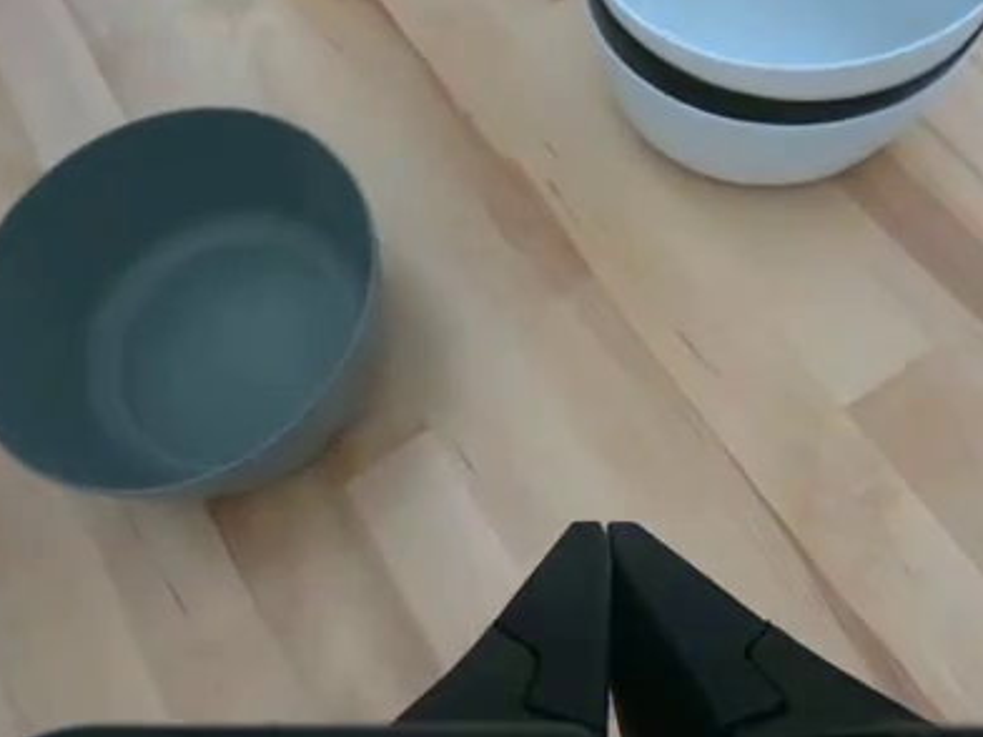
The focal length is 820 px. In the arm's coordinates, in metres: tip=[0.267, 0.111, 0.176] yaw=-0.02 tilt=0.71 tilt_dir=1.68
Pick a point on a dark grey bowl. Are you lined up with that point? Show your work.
Dark grey bowl: at (169, 334)
Going straight down, the gripper lands at: (630, 650)
Error right in the picture ≈ -0.195 m
Error up in the picture ≈ 0.133 m
Picture right, in the arm's axes = (cos(yaw), sin(yaw)) = (cos(-0.02), sin(-0.02)) = (1.000, -0.020)
Picture up, in the arm's axes = (-sin(yaw), cos(yaw)) = (0.020, 1.000)
Move = error right × picture right + error up × picture up = -0.195 × (1.000, -0.020) + 0.133 × (0.020, 1.000) = (-0.192, 0.137) m
Goal = tip + move = (0.267, 0.111) + (-0.192, 0.137) = (0.075, 0.248) m
Length of the move = √((-0.192)² + 0.137²) = 0.236 m
Lined up (within 0.02 m)? 0.236 ≥ 0.02, so no
